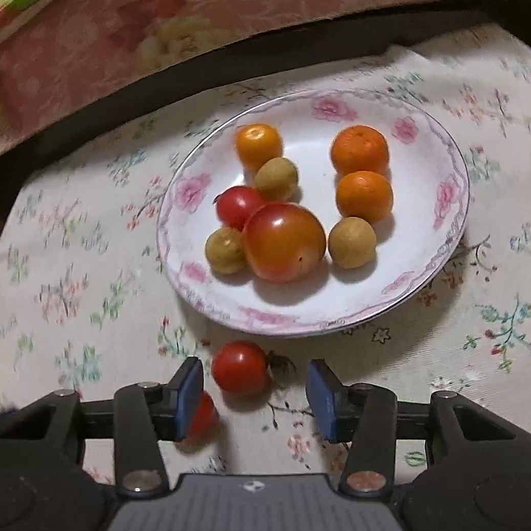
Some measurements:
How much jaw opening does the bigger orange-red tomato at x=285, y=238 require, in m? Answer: roughly 0.041 m
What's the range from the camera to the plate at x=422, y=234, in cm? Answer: It's roughly 18.7 cm from the lens.
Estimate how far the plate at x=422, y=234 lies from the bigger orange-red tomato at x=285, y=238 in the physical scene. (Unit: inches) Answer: Estimated: 2.9 in.
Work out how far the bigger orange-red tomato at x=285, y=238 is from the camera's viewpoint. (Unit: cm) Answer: About 18.2 cm.
